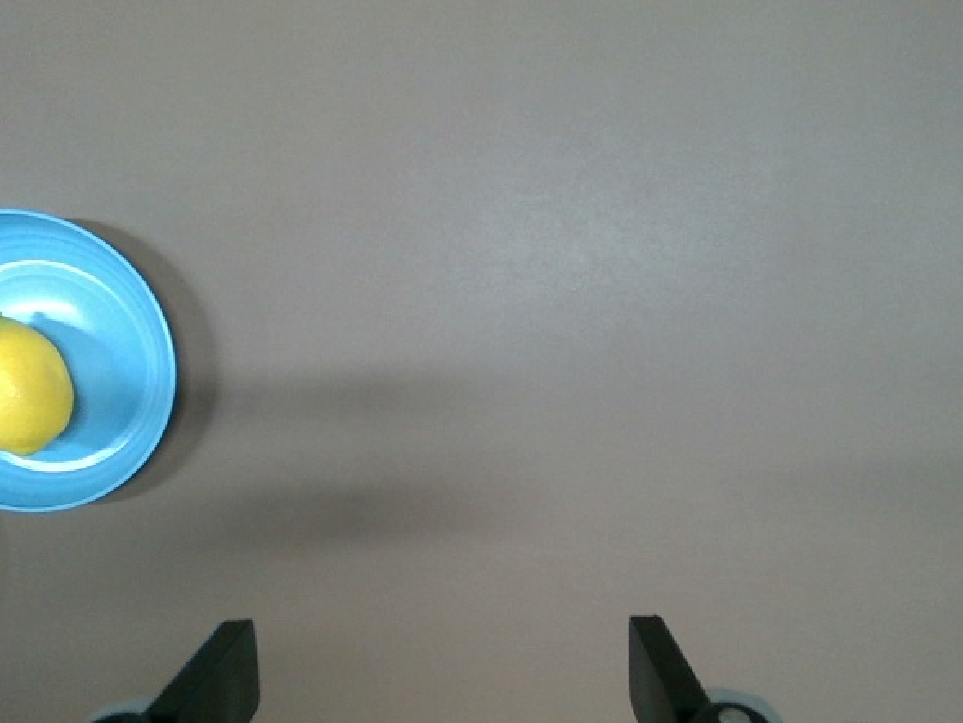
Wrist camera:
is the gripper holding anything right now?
no, it's empty

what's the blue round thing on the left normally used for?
serving or holding food

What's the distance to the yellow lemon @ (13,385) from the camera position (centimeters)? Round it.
38 centimeters.

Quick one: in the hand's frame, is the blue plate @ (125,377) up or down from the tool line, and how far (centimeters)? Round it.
4 centimeters up.

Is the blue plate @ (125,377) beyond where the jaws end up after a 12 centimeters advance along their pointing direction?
Yes.

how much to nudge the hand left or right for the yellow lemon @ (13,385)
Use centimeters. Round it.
27 centimeters left.

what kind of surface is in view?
a plain greyish-beige flat surface

